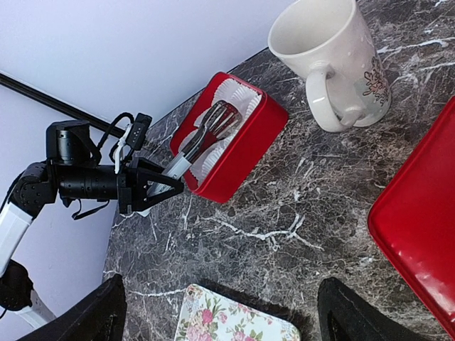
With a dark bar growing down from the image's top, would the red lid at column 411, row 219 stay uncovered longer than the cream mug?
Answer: yes
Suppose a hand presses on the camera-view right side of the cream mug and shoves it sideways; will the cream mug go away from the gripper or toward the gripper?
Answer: toward the gripper
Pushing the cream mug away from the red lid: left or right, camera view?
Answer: left
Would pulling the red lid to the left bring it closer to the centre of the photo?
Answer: yes
